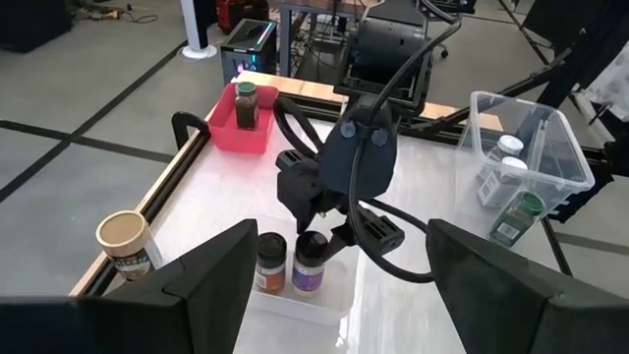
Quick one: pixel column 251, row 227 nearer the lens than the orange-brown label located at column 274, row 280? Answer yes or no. Yes.
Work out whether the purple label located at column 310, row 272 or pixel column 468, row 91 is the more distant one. Pixel column 468, row 91.
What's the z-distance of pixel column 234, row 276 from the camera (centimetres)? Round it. Around 8 centimetres.
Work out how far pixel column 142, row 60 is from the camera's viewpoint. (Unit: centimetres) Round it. Around 269 centimetres.
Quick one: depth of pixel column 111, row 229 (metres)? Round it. Around 0.41 metres.
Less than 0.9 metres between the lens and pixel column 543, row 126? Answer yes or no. Yes.
